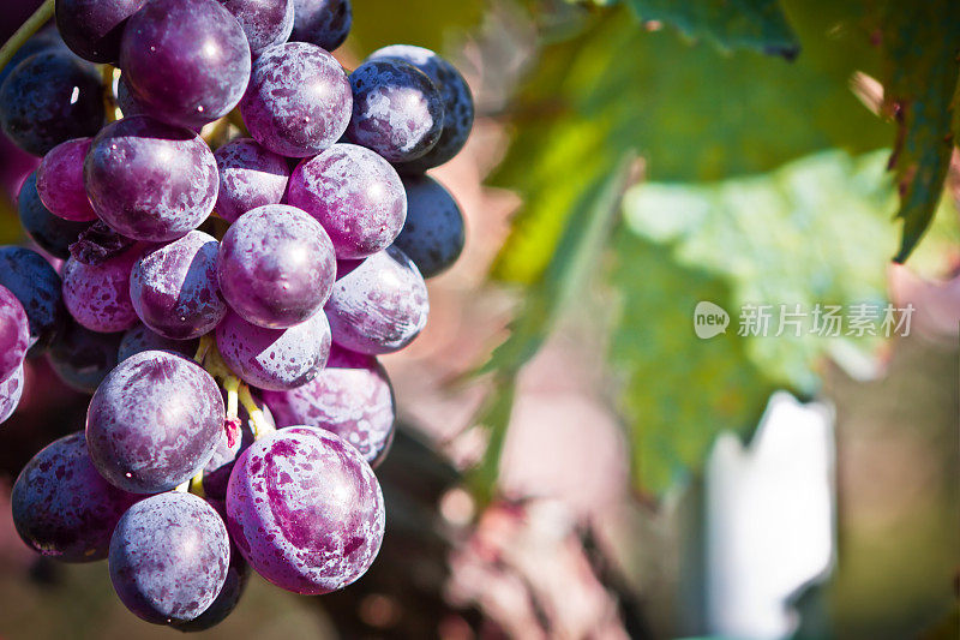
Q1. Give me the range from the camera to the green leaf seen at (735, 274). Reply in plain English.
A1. Roughly 28.2 cm from the viewpoint.

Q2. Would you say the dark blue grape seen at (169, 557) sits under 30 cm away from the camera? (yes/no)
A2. yes

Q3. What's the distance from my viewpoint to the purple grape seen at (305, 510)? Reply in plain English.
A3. It's 17.3 cm away.

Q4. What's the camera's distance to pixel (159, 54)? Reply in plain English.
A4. It's about 16.2 cm away.

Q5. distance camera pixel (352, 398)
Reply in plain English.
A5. Its depth is about 19.2 cm.

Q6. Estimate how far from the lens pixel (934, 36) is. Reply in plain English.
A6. Close to 21.1 cm.

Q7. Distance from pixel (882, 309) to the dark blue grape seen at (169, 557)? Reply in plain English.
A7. Around 17.6 cm.

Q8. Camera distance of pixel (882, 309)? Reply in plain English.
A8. Depth: 28.4 cm.

